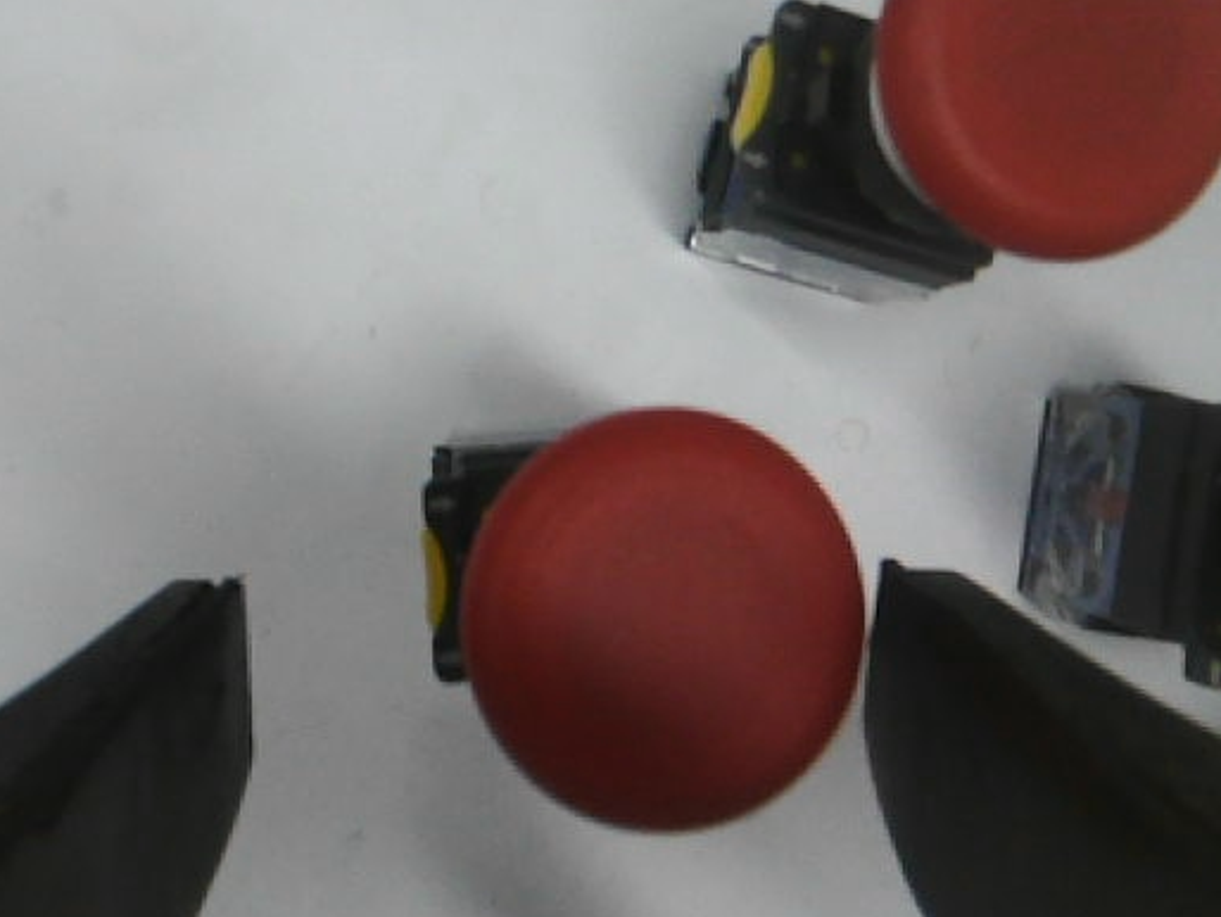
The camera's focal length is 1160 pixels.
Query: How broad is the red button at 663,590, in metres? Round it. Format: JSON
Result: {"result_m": 0.04}
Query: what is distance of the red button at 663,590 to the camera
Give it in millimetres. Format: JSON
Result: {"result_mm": 107}
